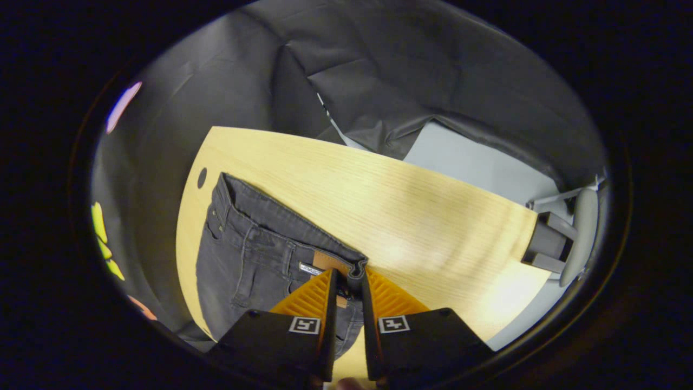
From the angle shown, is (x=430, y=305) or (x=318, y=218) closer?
(x=430, y=305)

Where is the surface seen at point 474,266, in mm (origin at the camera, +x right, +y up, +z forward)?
(106, -63, 105)

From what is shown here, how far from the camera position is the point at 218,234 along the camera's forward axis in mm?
209

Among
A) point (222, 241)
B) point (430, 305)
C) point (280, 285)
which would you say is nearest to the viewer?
point (430, 305)

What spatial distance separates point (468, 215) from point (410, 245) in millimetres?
56

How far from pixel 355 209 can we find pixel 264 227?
0.105 m

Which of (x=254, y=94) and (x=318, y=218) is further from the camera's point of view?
(x=254, y=94)

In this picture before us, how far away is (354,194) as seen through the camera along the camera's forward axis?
15.6 centimetres

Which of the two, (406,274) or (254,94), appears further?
(254,94)

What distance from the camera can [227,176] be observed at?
214 mm

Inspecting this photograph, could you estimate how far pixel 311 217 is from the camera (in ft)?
0.549

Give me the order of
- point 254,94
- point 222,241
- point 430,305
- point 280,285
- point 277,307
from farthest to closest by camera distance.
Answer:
point 254,94 → point 222,241 → point 280,285 → point 430,305 → point 277,307

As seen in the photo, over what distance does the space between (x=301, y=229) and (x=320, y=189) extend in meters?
0.048

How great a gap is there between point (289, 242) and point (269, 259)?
0.127ft

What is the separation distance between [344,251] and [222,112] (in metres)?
0.532

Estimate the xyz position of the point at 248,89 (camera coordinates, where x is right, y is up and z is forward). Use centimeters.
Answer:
(-29.5, 37.1, 35.2)

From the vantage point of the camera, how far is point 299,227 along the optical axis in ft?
0.533

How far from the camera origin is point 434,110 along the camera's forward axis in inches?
26.63

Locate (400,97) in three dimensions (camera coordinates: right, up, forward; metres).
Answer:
(0.241, 0.521, 0.628)

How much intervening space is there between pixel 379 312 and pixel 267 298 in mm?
157

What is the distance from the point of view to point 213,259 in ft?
0.701

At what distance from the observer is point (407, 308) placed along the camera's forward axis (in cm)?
7.6

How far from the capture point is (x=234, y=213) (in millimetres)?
188
